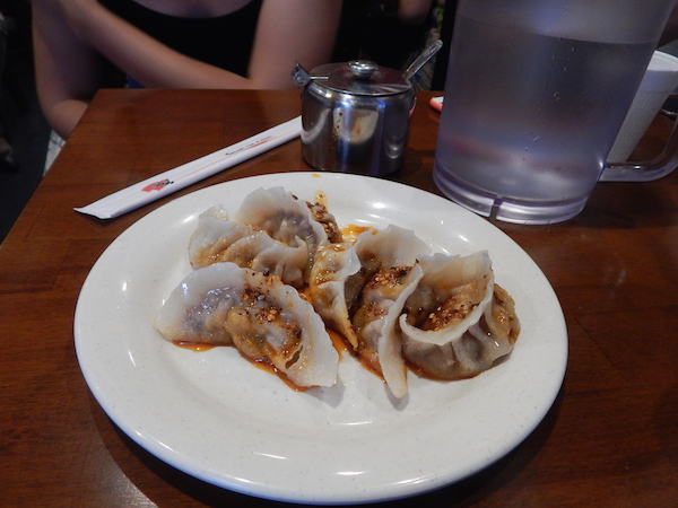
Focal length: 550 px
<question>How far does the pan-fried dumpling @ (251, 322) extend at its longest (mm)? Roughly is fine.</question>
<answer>88mm</answer>
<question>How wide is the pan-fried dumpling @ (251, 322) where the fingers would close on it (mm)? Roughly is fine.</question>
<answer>40mm</answer>
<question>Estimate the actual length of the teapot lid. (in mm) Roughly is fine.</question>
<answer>70mm</answer>
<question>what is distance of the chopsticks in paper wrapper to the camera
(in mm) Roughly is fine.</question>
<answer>387mm</answer>
